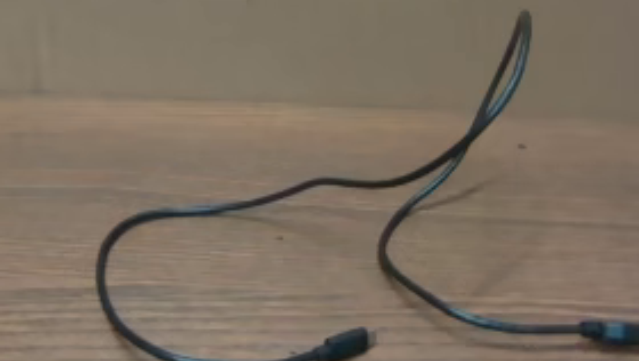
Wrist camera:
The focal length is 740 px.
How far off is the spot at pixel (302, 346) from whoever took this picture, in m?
Approx. 0.375 metres
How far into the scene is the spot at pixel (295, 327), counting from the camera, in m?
Approx. 0.386 metres
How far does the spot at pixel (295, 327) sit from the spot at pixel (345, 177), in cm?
Approx. 16.6 centimetres
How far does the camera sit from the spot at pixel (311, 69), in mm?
Approx. 624 millimetres
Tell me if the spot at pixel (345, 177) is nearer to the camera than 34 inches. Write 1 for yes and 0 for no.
1
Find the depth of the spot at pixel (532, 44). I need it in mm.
Approx. 627 millimetres
